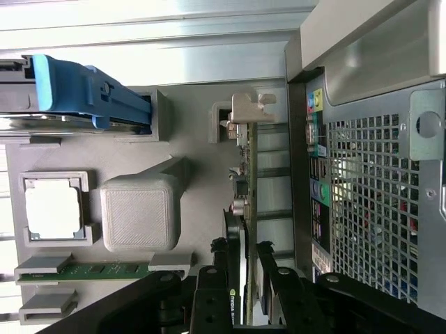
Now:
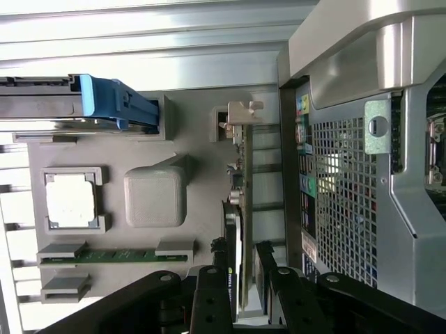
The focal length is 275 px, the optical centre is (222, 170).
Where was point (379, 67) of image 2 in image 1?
[432, 47]
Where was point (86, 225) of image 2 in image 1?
[71, 236]
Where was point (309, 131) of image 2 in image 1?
[323, 131]
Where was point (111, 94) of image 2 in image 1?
[80, 83]
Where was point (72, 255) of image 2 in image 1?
[55, 270]
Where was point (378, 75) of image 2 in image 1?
[430, 56]
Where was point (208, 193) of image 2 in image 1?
[207, 200]
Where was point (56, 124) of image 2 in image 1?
[12, 121]
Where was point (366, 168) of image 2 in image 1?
[403, 177]
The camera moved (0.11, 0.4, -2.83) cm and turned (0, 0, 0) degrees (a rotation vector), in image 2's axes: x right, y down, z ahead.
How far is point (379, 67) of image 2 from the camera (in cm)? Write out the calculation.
Match in image 1: (432, 47)
Lens distortion: small
Corrected for the turn = (432, 47) rotated by (0, 0, 0) degrees = (432, 47)
Disparity in x = 432 - 379 = 53 px
Pixels from centre = 432 - 222 = 210 px
Depth = (focal length * move right - pixels from centre * move ahead) / disparity = (275 * 0.11 - 210 * (-2.83)) / 53 = (30.25 - (-594.3)) / 53 = 624.55 / 53 = 11.8 cm
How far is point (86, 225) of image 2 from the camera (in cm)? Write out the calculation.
Match in image 1: (71, 236)
Lens distortion: small
Corrected for the turn = (71, 236) rotated by (0, 0, 0) degrees = (71, 236)
Disparity in x = 71 - 86 = -15 px
Pixels from centre = 71 - 222 = -151 px
Depth = (focal length * move right - pixels from centre * move ahead) / disparity = (275 * 0.11 - (-151) * (-2.83)) / (-15) = (30.25 - 427.33) / (-15) = -397.08 / (-15) = 26.5 cm
